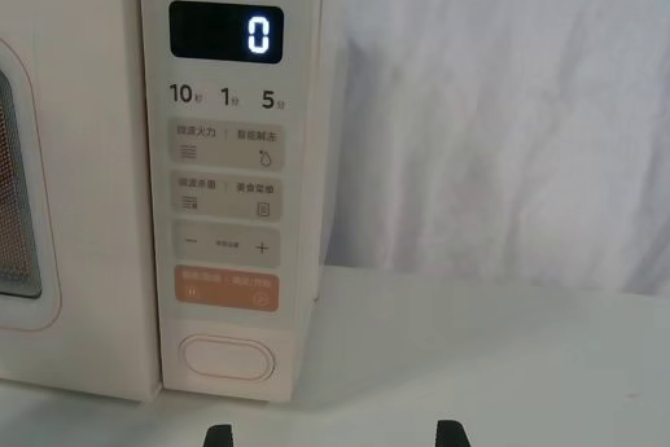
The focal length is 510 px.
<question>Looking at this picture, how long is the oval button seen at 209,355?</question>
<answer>Around 5.6 cm, longest side.</answer>
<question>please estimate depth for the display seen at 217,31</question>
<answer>Somewhere near 23.0 cm.</answer>
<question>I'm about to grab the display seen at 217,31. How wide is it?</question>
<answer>roughly 2.3 cm</answer>
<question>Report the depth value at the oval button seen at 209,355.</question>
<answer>It's about 30.1 cm away.</answer>
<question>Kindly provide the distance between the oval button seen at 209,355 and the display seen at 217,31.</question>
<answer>approx 17.4 cm</answer>
